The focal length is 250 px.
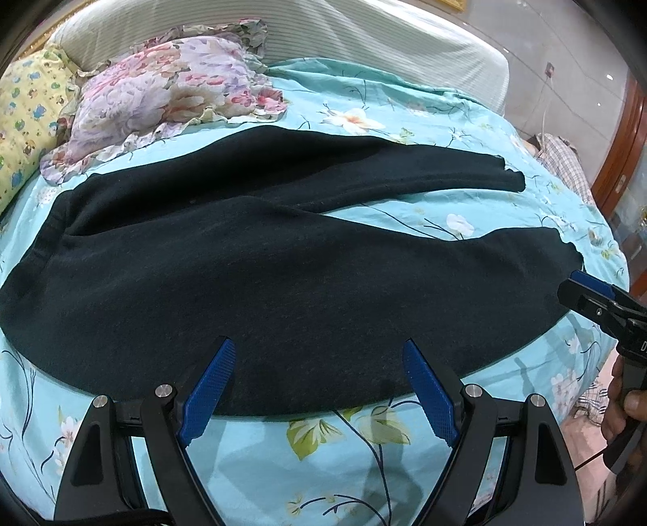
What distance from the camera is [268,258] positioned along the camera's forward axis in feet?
0.556

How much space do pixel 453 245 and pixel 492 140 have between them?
47.2 centimetres

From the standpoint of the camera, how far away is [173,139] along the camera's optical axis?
289 mm

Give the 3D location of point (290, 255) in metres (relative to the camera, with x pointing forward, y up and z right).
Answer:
(0.175, 0.012, -0.019)

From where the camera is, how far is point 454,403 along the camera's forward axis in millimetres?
64

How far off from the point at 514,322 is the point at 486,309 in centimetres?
3.3

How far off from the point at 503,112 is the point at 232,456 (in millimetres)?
1131

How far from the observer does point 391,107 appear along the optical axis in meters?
0.460

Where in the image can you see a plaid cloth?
(566, 162)

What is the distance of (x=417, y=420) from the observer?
0.122 m

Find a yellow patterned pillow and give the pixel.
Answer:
[28, 117]

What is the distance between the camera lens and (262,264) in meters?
0.167

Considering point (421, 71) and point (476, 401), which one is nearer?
point (476, 401)

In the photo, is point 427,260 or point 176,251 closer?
point 176,251

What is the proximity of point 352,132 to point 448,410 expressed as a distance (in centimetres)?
40.0

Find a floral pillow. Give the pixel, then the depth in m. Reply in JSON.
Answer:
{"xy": [170, 93], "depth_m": 0.273}

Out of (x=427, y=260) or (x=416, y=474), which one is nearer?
(x=416, y=474)

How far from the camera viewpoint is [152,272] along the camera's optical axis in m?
0.148

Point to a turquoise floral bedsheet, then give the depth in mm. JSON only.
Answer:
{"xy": [316, 457], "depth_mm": 105}

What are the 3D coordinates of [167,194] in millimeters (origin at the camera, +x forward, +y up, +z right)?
(193, 71, -139)

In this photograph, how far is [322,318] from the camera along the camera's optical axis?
0.154 m
